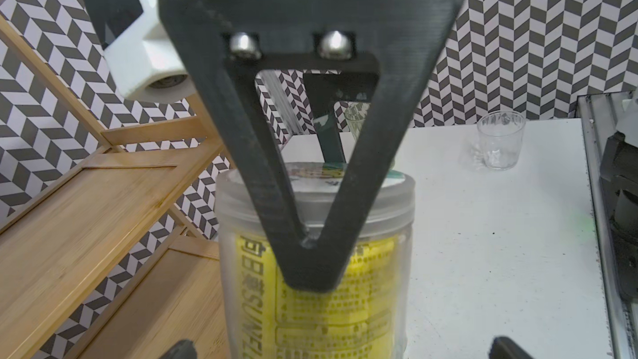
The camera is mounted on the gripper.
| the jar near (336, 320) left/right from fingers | 0.003 m to the right |
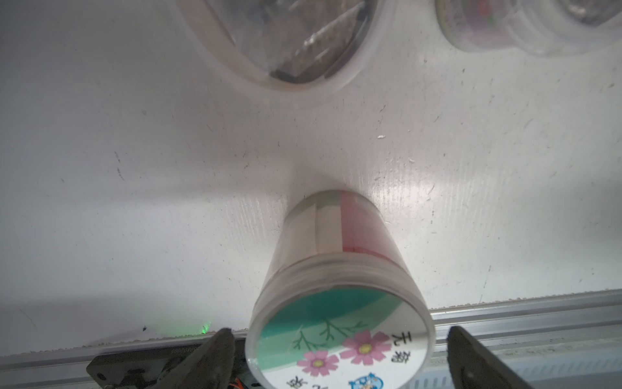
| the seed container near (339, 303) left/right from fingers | 0.004 m to the right |
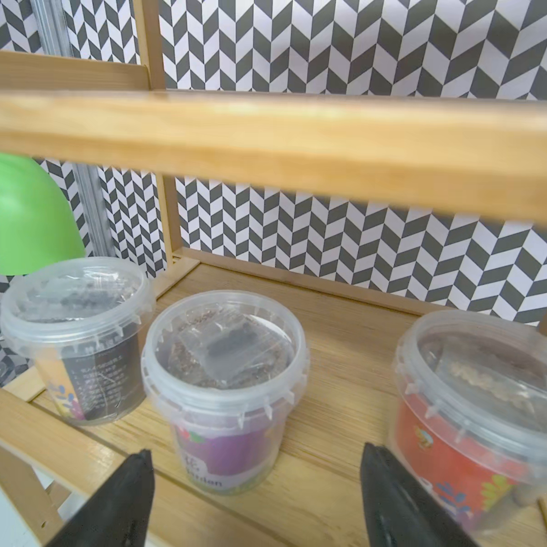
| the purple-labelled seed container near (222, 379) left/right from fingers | 0.007 m to the left |
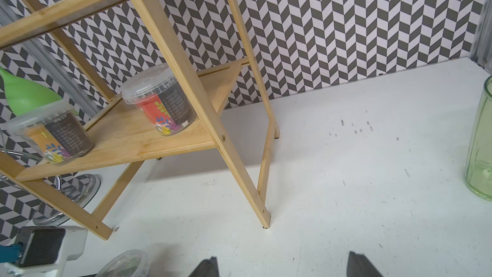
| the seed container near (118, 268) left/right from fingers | 0.205 m to the left |
